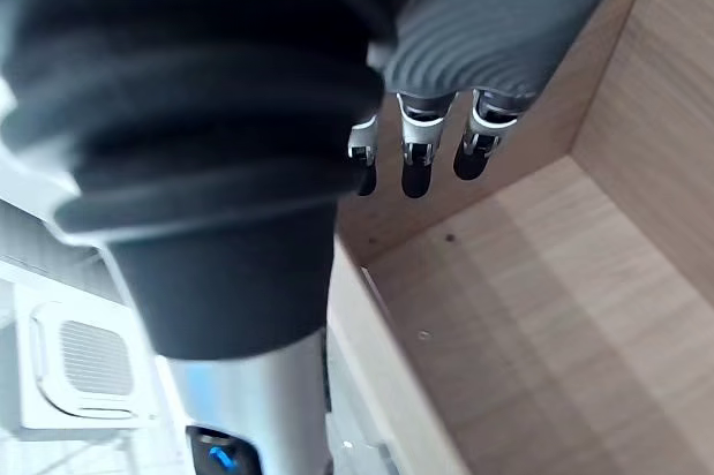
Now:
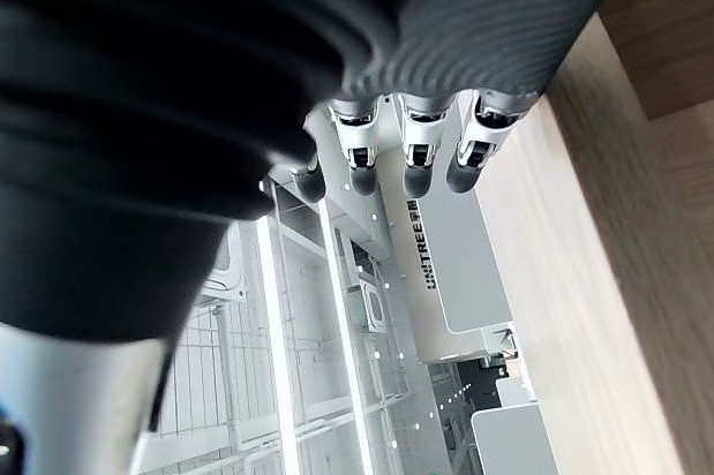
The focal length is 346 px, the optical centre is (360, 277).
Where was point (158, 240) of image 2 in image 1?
moved
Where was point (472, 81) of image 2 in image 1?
on the gripper
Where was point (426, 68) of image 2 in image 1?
on the gripper
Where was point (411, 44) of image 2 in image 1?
on the gripper
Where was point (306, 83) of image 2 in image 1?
on the gripper
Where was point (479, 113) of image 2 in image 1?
on the gripper
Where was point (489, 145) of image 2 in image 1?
on the gripper
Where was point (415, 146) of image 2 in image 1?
on the gripper
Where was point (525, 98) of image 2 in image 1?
on the gripper
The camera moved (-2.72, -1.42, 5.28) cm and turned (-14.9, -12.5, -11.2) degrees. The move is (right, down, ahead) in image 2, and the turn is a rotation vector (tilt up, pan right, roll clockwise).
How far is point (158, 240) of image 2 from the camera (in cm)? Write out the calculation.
Same point in image 1: it moved, so can't triangulate
Depth ≈ 6.1 cm
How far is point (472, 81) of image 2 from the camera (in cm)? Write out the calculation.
Same point in image 1: it moves with the camera, so can't triangulate
Depth ≈ 7.6 cm
